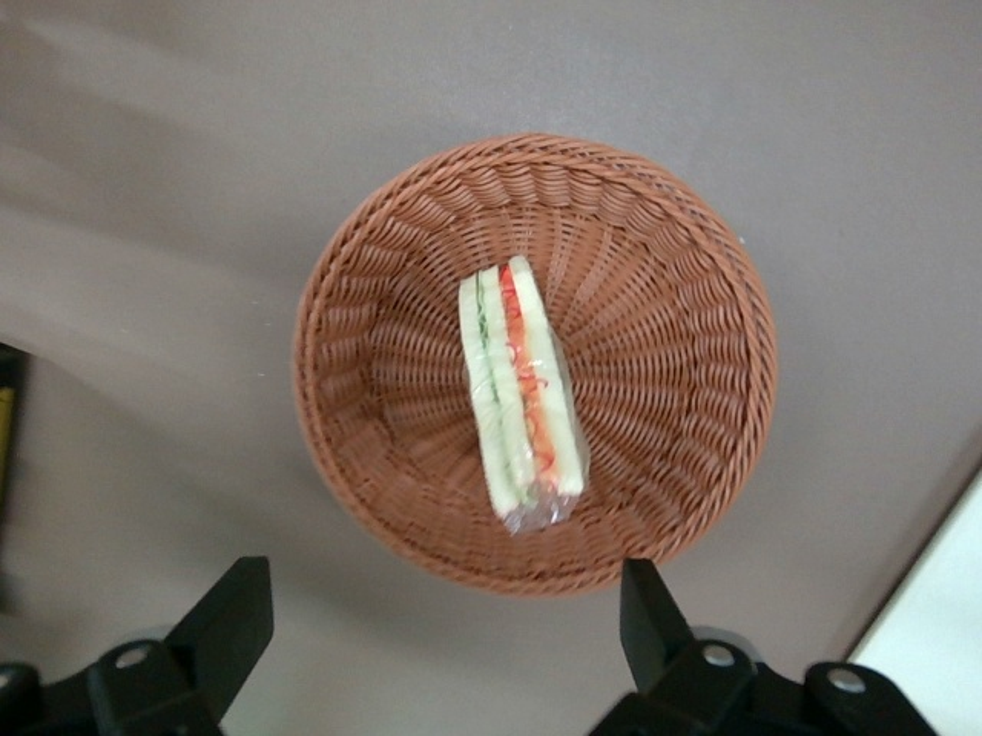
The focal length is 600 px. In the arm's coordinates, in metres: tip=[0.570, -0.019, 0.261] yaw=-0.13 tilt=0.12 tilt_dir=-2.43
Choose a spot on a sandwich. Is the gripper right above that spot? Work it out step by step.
Sandwich: at (522, 391)
Spot straight below the gripper: (495, 394)
Gap right in the image ≈ 0.015 m
Gap up in the image ≈ 0.002 m
Image right, in the arm's axes = (cos(yaw), sin(yaw)) = (cos(-0.13), sin(-0.13)) = (0.992, -0.130)
Image up, in the arm's axes = (-sin(yaw), cos(yaw)) = (0.130, 0.992)
Move = gap right × image right + gap up × image up = 0.015 × (0.992, -0.130) + 0.002 × (0.130, 0.992) = (0.015, 0.000) m
New position = tip + move = (0.570, -0.019) + (0.015, 0.000) = (0.585, -0.019) m
Length of the move = √(0.015² + 0.000²) = 0.015 m
Lined up (within 0.02 m)? 0.015 < 0.02, so yes
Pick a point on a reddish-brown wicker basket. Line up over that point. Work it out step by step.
Reddish-brown wicker basket: at (675, 308)
Spot straight below the gripper: (495, 394)
Gap right in the image ≈ 0.111 m
Gap up in the image ≈ 0.035 m
Image right, in the arm's axes = (cos(yaw), sin(yaw)) = (cos(-0.13), sin(-0.13)) = (0.992, -0.130)
Image up, in the arm's axes = (-sin(yaw), cos(yaw)) = (0.130, 0.992)
Move = gap right × image right + gap up × image up = 0.111 × (0.992, -0.130) + 0.035 × (0.130, 0.992) = (0.115, 0.020) m
New position = tip + move = (0.570, -0.019) + (0.115, 0.020) = (0.685, 0.001) m
Length of the move = √(0.115² + 0.020²) = 0.117 m
Lined up to begin with (within 0.02 m)? 0.117 ≥ 0.02, so no
